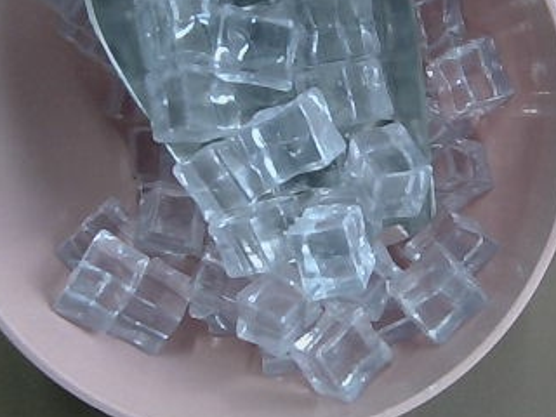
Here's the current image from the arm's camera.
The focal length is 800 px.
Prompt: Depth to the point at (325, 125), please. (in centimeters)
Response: It's roughly 25.7 cm from the lens.

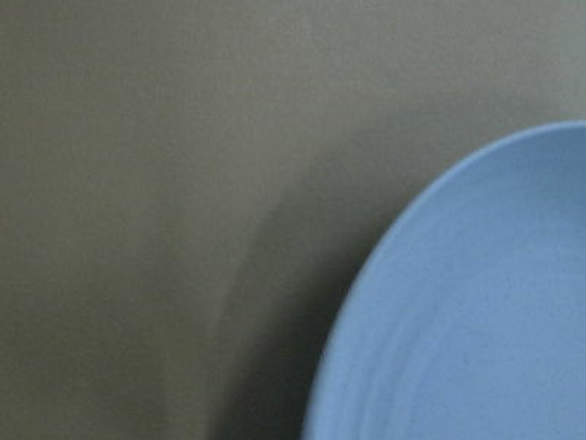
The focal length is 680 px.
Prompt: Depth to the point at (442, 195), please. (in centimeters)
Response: It's roughly 19.7 cm from the lens.

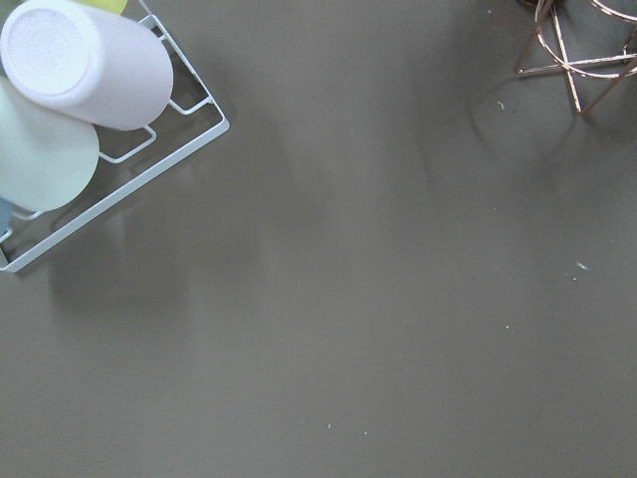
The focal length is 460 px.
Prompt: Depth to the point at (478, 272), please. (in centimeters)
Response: It's roughly 35.4 cm from the lens.

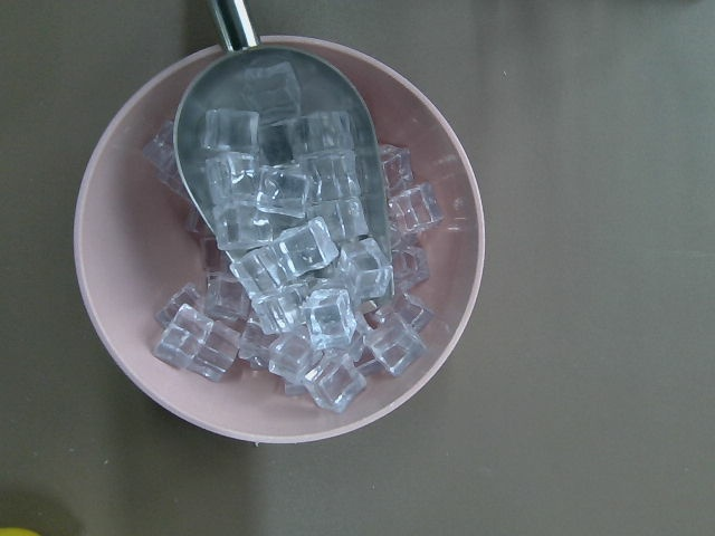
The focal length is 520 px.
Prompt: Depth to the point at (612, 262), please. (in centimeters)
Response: It's roughly 36.7 cm from the lens.

